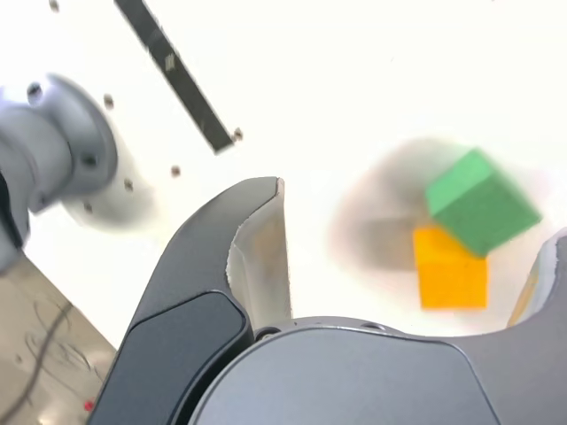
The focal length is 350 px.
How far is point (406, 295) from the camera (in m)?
0.279
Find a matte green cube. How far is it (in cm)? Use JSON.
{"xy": [473, 199], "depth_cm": 18.7}
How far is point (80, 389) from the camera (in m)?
2.367
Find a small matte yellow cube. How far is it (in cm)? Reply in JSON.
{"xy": [454, 276], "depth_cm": 21.3}
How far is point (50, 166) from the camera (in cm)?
24.9
